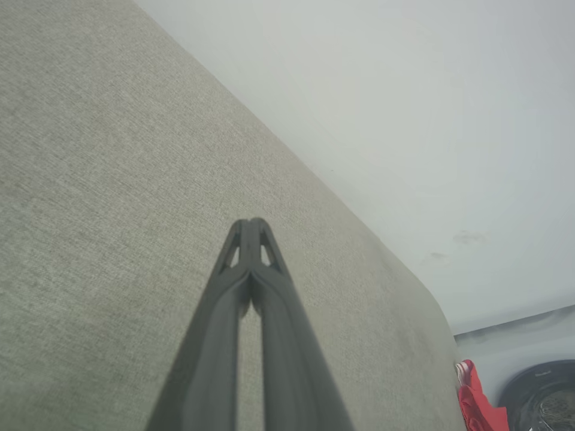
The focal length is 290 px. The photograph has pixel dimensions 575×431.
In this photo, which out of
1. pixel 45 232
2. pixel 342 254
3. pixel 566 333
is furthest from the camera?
pixel 566 333

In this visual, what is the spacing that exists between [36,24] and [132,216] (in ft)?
0.58

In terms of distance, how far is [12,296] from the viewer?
0.416 feet

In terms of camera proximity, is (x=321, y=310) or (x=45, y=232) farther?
(x=321, y=310)

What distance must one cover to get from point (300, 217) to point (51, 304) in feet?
0.87

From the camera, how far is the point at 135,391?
153 millimetres

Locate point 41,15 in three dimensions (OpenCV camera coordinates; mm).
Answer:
(-200, -163, 210)

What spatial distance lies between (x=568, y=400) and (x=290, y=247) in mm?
1154

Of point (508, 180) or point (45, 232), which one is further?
point (508, 180)

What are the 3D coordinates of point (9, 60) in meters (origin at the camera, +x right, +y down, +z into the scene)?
(-0.185, -0.103, 0.172)

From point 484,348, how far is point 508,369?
0.355 ft

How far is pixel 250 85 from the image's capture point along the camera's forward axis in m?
0.59

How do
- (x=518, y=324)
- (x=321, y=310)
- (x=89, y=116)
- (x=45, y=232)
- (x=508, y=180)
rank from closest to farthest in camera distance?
(x=45, y=232) < (x=89, y=116) < (x=321, y=310) < (x=508, y=180) < (x=518, y=324)

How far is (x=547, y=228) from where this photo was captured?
0.81 meters

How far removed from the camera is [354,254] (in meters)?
0.44

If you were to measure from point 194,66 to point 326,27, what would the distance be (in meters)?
0.28

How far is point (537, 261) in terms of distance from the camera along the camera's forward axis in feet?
2.95

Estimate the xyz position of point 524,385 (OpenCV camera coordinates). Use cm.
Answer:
(74.5, 53.6, 96.1)

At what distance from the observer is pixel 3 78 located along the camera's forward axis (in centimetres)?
16.4

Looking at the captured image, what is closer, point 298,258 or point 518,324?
point 298,258

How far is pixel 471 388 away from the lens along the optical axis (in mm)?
505

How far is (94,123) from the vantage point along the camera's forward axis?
0.20 metres

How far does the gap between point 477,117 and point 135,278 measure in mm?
698
